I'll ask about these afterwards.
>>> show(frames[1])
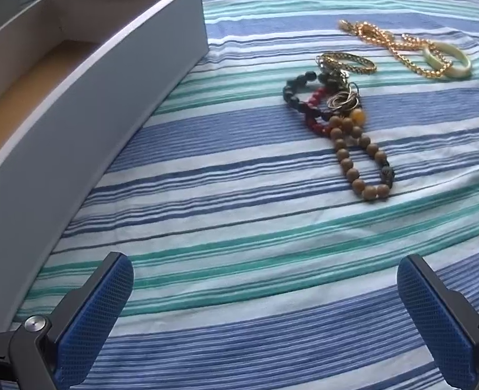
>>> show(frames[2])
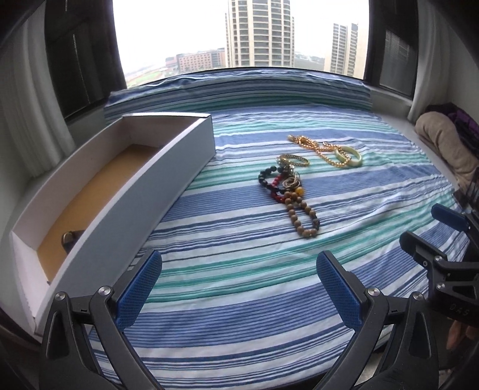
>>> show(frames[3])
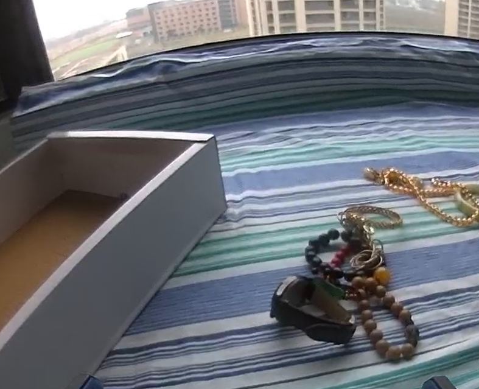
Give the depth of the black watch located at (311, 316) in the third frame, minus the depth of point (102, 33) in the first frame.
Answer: -12.6 cm
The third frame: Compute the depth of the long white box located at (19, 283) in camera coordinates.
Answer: 41.2 cm
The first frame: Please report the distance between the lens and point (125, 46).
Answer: 24.9 cm
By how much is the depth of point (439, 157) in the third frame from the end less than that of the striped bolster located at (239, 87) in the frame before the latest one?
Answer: 33.3 cm
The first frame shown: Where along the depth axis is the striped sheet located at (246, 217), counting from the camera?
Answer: 25.6 cm
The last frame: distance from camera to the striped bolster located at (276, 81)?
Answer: 72.2 cm
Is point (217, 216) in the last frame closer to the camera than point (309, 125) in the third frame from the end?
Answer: no
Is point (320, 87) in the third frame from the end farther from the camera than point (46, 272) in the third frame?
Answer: no
